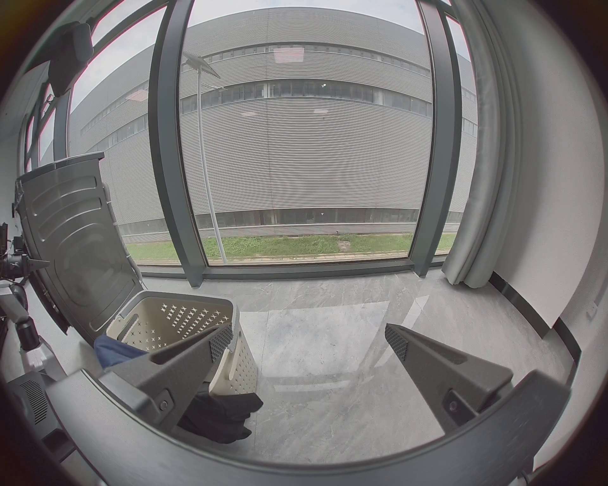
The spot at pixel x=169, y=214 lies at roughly 68.6 cm from the camera.
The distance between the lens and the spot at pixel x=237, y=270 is 99.6 cm.
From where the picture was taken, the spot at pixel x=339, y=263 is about 106.3 cm away.
